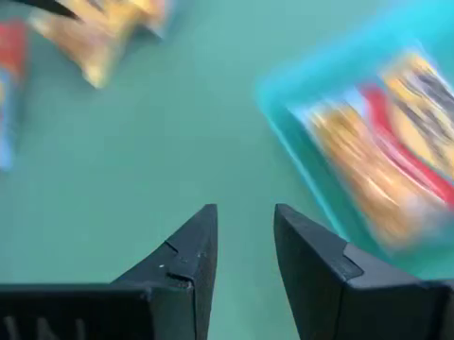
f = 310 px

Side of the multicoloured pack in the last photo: right.
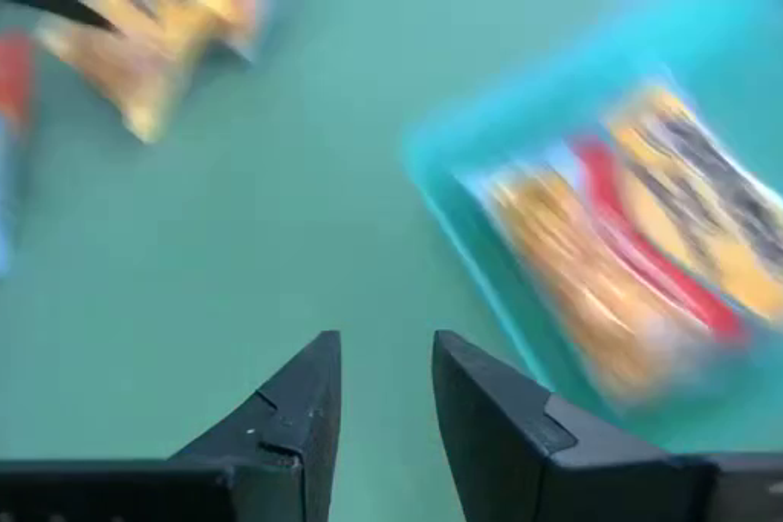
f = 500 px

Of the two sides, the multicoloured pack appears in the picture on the right.
